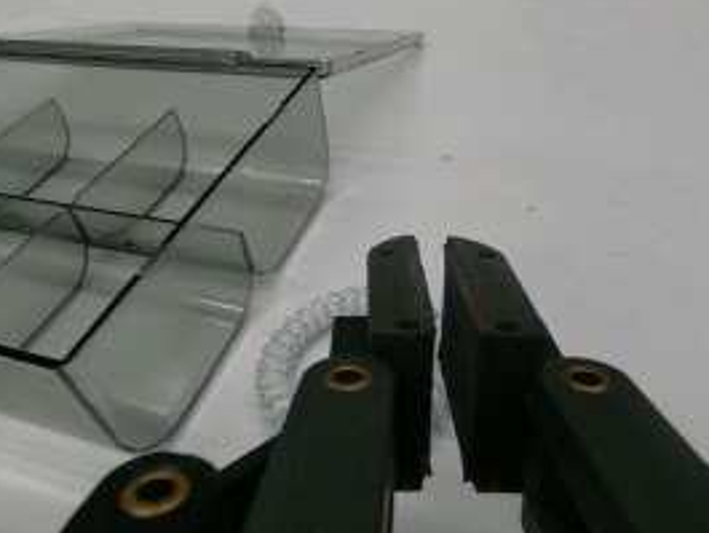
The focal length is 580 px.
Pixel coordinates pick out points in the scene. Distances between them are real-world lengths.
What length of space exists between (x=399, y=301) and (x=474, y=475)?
26mm

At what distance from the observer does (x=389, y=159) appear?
0.223m

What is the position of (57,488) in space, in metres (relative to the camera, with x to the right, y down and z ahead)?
(-0.070, 0.053, 0.141)

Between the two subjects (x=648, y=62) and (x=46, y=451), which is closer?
(x=46, y=451)

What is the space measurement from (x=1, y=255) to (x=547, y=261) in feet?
0.609

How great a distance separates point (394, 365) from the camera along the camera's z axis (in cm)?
7.5

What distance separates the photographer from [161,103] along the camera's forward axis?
221 millimetres

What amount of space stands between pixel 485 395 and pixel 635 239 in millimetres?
127

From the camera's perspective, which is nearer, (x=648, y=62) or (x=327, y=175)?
(x=327, y=175)

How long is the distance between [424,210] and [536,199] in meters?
0.038

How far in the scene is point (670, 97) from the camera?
0.233m

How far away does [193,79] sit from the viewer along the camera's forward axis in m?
0.208

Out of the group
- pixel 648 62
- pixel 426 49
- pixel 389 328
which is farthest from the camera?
pixel 426 49

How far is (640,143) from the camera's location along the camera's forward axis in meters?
0.212

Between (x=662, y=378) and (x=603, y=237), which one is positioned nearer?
(x=662, y=378)

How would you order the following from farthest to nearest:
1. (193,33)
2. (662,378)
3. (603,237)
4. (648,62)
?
(193,33) > (648,62) > (603,237) > (662,378)

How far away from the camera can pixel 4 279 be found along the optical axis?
19.8cm

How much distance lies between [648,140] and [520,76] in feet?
0.229

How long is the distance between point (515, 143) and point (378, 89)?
2.93 inches

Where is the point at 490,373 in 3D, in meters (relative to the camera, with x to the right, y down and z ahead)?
(0.017, 0.014, 0.073)

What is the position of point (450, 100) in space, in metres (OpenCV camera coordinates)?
(0.042, -0.072, 0.250)

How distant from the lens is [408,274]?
0.297ft

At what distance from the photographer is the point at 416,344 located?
0.245ft
